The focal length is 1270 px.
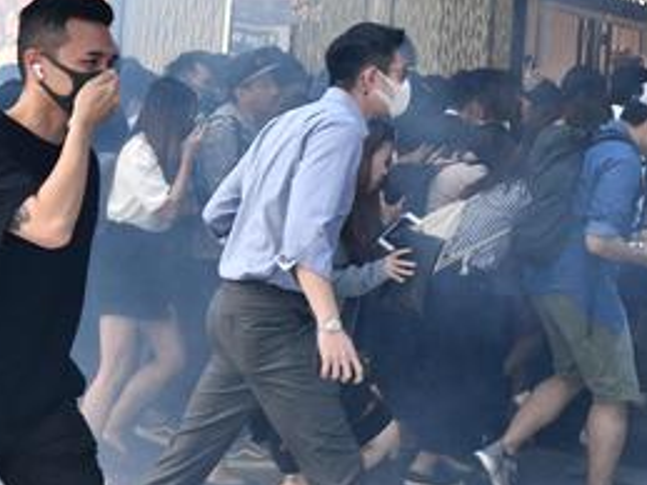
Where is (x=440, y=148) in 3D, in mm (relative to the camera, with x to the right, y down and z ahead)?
(494, -394, 5323)

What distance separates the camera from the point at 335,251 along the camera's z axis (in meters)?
3.17

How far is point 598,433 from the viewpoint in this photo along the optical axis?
13.4 ft

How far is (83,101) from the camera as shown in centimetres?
214

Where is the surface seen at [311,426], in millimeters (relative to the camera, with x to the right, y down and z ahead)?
(-26, 413, 2897)

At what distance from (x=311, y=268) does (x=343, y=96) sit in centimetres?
45

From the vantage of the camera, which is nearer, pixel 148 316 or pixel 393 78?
pixel 393 78

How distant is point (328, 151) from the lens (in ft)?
9.45

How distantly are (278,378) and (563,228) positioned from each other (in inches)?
58.1

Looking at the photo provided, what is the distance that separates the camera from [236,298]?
3.00m

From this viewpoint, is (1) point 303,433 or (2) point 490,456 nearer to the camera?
(1) point 303,433

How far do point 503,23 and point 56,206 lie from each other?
7.81 metres

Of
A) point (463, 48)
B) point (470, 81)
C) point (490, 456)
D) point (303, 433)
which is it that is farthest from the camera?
point (463, 48)

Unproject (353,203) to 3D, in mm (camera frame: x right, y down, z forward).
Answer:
(77, -98, 3208)

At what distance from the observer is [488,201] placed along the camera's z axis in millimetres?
4313

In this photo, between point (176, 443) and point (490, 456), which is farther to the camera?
point (490, 456)

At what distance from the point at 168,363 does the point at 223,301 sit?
1.71 m

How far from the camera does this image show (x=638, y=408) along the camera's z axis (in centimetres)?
550

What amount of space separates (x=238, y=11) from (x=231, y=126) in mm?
3377

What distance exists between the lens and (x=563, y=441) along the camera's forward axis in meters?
5.04

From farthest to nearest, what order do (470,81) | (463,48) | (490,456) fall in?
(463,48) → (470,81) → (490,456)

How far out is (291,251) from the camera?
2.84 m

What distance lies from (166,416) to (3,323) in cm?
306
